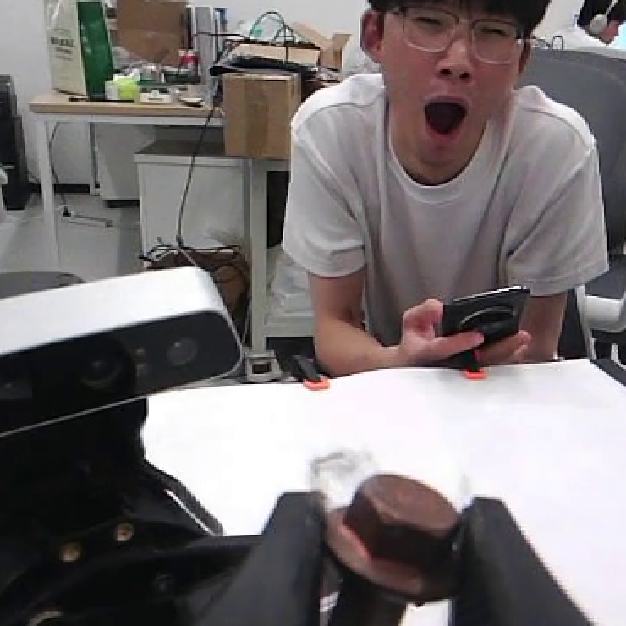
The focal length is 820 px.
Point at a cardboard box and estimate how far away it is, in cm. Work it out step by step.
Position in the image: (153, 26)
Edges: (118, 28), (187, 34)
Span in pixels = √((187 − 118)² + (34 − 28)²) = 69 px
True span ≈ 22.0 cm
Depth = focal length × true span ÷ span in pixels = 820 × 22.0 ÷ 69 = 261.4 cm
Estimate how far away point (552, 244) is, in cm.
97.0
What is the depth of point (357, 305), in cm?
103.0
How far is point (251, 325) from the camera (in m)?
2.054
